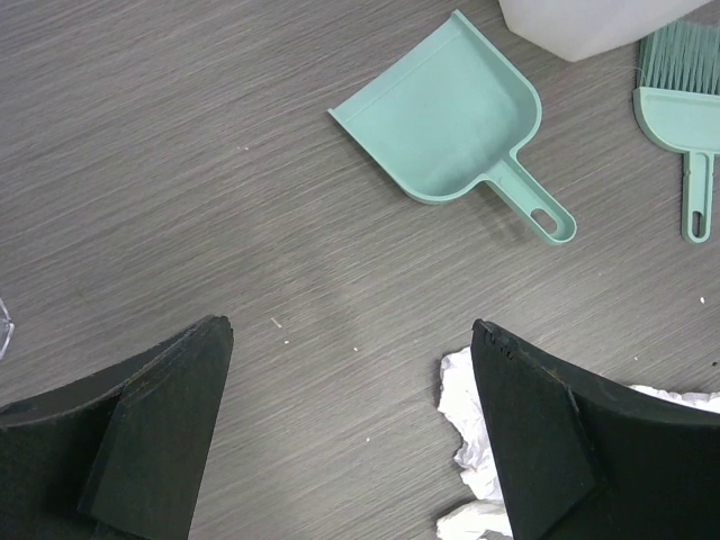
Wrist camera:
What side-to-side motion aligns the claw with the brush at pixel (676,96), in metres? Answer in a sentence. Taken left-right from the claw, the brush at pixel (676,96) is located 0.285 m to the right.
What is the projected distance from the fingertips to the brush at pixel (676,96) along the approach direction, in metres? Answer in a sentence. In the pointing direction, the distance still to close between the jaws and the brush at pixel (676,96) is 0.282 m.
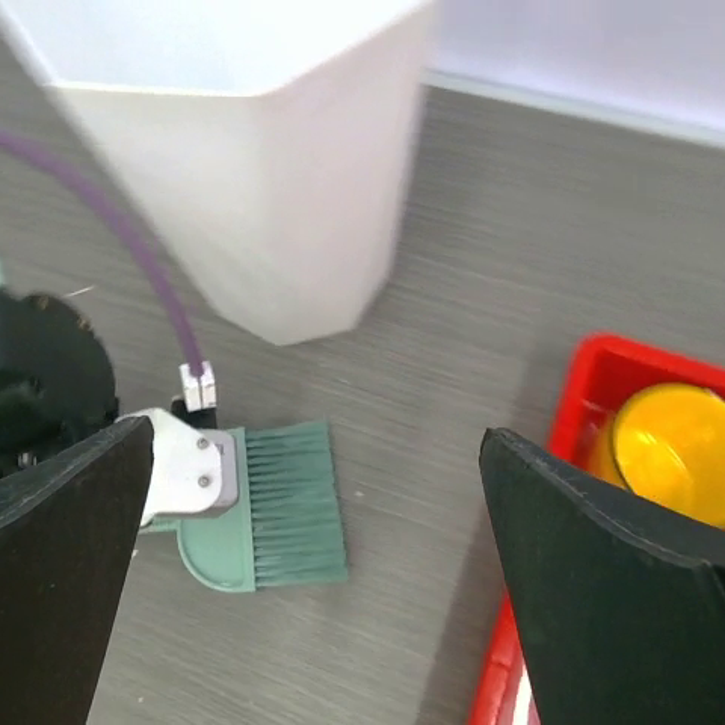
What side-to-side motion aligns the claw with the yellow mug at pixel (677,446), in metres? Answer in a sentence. Taken left-right from the claw, the yellow mug at pixel (677,446) is located 0.245 m to the right.
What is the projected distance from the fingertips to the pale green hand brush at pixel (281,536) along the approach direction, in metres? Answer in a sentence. In the pointing direction, the distance still to close between the jaws and the pale green hand brush at pixel (281,536) is 0.097 m.
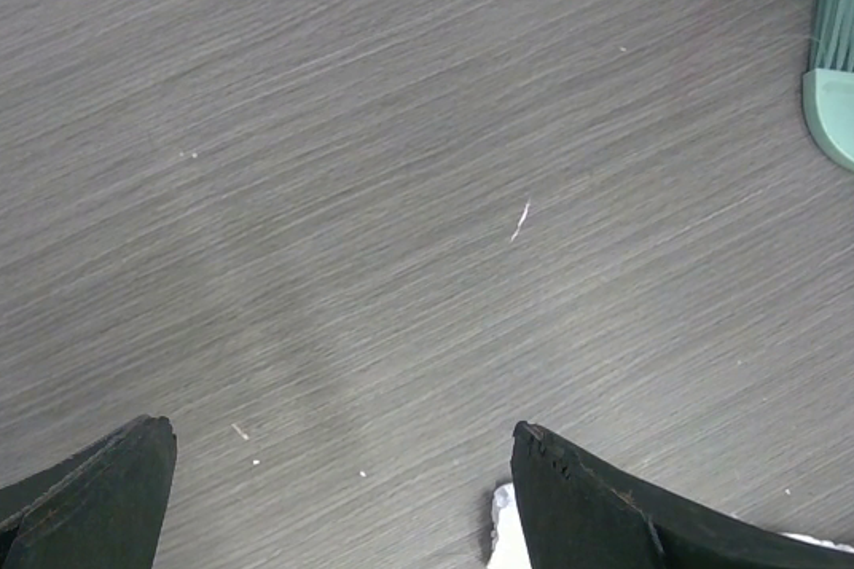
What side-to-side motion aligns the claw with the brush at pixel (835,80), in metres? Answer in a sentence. Taken left-right from the claw, the brush at pixel (835,80) is located 0.273 m to the right.
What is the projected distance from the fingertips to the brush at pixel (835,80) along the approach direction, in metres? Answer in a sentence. In the pointing direction, the distance still to close between the jaws and the brush at pixel (835,80) is 0.256 m.
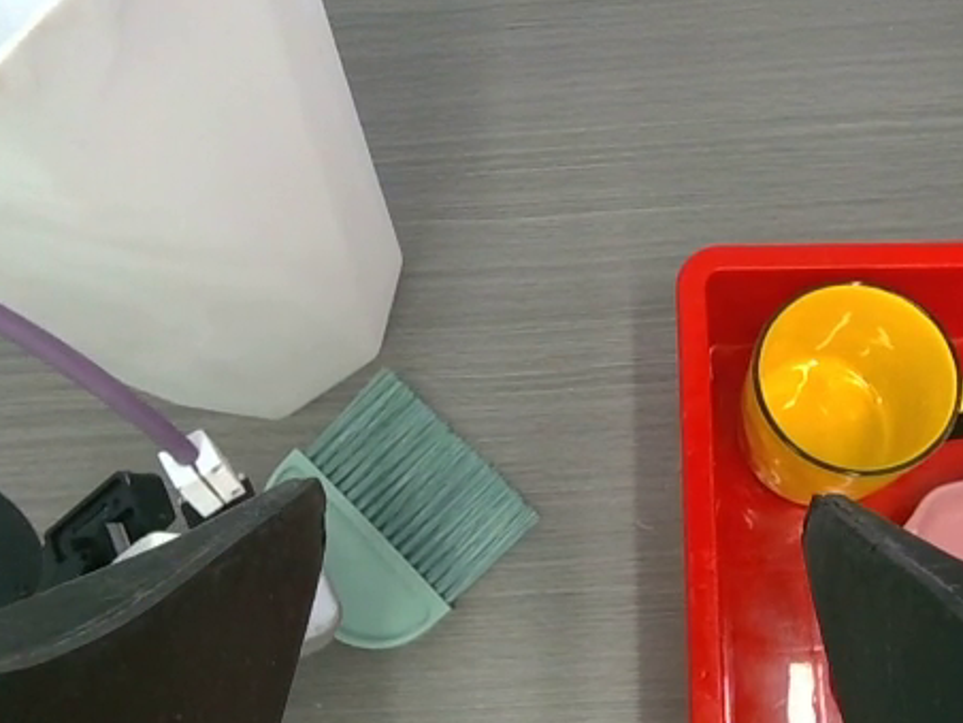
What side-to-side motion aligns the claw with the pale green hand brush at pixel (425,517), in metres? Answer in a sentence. Taken left-right from the claw, the pale green hand brush at pixel (425,517) is located 0.077 m to the left.
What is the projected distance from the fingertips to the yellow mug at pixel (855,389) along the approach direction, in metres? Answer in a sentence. In the pointing direction, the distance still to close between the jaws and the yellow mug at pixel (855,389) is 0.198 m.
